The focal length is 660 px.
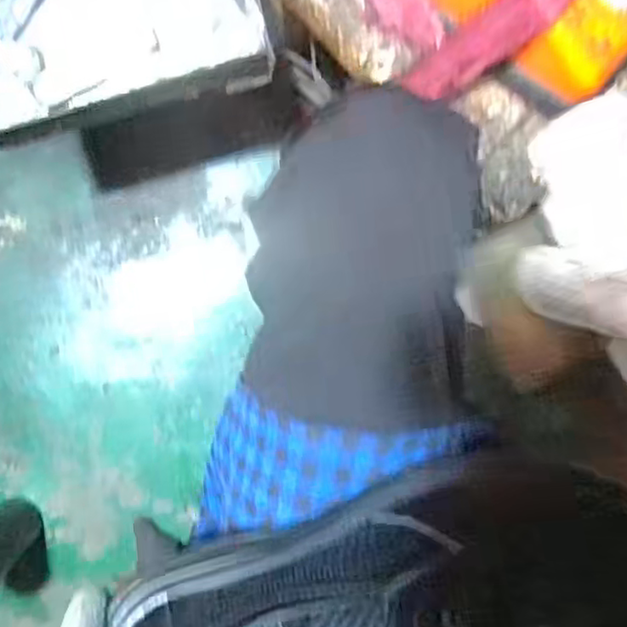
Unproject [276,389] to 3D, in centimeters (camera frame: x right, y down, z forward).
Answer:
(-2.1, 4.0, 34.5)

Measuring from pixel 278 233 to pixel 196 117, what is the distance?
447 millimetres

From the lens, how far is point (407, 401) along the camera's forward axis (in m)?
0.33

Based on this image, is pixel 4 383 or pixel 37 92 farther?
pixel 4 383

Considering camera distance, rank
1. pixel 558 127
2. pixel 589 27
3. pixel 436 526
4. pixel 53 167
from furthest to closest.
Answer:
pixel 53 167 > pixel 589 27 > pixel 436 526 > pixel 558 127

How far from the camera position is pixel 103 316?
0.76m

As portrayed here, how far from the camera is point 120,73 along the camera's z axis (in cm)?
50.0

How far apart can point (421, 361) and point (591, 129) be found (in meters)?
0.13

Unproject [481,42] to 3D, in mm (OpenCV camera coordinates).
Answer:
(103, -171, 457)

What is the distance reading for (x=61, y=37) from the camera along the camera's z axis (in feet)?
1.63

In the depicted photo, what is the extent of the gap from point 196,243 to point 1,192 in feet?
0.78

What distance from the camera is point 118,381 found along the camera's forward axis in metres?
0.76

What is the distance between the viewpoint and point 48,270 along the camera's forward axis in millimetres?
753

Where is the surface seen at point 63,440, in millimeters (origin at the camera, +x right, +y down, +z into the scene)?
(-303, 153, 754)

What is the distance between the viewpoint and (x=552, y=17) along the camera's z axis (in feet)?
1.42

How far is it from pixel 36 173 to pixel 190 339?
0.26m

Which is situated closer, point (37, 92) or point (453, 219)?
point (453, 219)

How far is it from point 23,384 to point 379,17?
1.805 feet

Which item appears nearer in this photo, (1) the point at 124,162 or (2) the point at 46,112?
(2) the point at 46,112

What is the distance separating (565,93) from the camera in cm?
47.4

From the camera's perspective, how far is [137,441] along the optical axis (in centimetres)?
76.9

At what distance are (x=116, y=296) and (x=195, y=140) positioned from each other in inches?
7.90

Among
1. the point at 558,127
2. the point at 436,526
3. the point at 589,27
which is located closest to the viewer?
the point at 558,127
